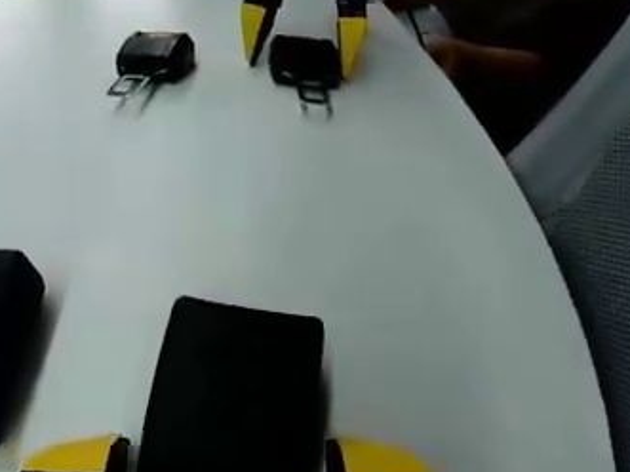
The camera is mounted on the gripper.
At what distance from the camera does the spot at pixel column 242, row 56 appear? -> 29.8 centimetres.
What's the camera depth reading for the spot at pixel column 337, row 132? -> 24.5 centimetres.
What is the depth value of the spot at pixel column 404, row 126? -> 26.4 centimetres.
How much farther from the camera is the spot at pixel column 244, row 25 than the spot at pixel column 295, row 313? -> 11.4 centimetres.
the depth at the spot at pixel column 172, row 368? -> 10.2 centimetres.
Could you estimate how far the spot at pixel column 128, row 280 is from the camera? -> 15.1 centimetres.
